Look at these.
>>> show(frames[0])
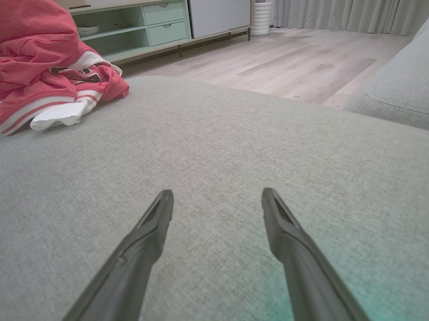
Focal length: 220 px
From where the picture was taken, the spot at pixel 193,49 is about 2.600m away.
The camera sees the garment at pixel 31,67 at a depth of 0.259m.
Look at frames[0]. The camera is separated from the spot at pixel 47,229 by 0.136m.
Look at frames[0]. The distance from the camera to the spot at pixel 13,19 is 0.253m.
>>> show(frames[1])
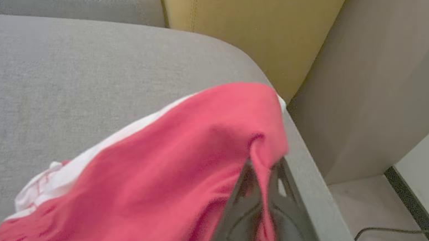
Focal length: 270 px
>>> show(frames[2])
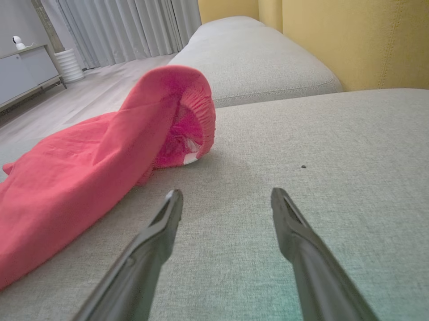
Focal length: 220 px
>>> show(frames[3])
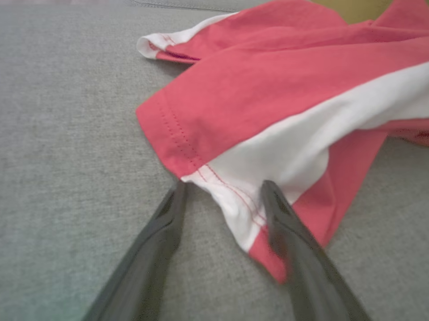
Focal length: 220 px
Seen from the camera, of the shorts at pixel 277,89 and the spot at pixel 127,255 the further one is the shorts at pixel 277,89.
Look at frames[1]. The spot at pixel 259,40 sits 0.503m from the camera.
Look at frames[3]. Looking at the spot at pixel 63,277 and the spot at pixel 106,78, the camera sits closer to the spot at pixel 63,277.
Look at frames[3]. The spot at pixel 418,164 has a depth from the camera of 0.143m.
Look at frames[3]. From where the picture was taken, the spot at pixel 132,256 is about 0.066m away.
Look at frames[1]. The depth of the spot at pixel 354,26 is 0.495m.
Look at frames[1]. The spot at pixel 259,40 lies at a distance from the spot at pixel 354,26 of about 0.185m.
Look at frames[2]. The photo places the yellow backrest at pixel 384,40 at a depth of 0.428m.
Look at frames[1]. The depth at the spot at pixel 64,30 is 0.336m.
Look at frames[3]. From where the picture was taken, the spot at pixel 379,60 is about 0.106m away.
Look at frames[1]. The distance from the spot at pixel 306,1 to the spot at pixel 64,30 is 0.366m.
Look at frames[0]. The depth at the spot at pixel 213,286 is 0.095m.
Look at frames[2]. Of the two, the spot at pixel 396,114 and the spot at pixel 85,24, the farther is the spot at pixel 85,24.
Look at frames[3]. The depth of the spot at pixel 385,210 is 0.113m.
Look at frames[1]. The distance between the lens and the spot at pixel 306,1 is 0.469m.
